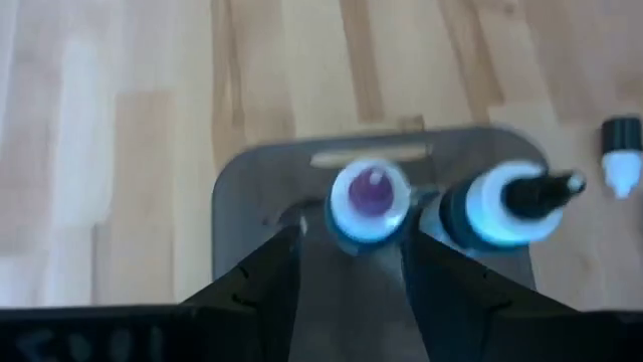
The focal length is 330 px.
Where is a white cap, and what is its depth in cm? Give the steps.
Location: (621, 161)
Endpoints: (621, 150), (621, 198)
Apparent size = 198 - 150 = 48 px
Physical size: about 3.1 cm
Depth = focal length * physical size / apparent size = 330 * 3.1 / 48 = 21.3 cm
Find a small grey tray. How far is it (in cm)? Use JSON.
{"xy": [356, 322], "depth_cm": 20.3}
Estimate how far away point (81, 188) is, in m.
0.243
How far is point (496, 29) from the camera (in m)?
0.247
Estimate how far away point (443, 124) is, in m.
0.232
